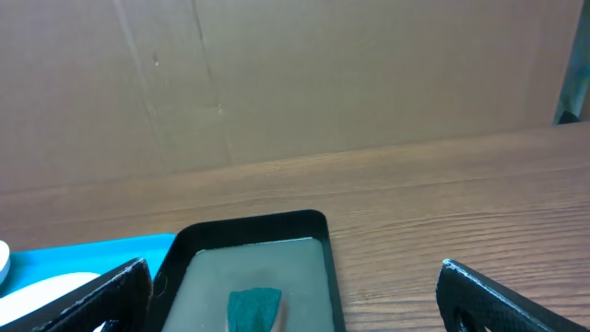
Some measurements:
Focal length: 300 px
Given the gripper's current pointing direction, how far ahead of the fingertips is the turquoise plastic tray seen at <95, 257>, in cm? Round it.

25 cm

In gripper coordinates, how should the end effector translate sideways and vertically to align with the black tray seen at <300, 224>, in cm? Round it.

1 cm right, 15 cm down

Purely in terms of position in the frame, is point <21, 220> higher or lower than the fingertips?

higher

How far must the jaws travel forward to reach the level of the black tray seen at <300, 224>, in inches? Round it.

10 in

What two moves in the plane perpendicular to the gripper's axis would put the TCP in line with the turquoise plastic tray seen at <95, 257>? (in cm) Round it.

28 cm left, 22 cm down

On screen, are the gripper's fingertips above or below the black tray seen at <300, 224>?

below

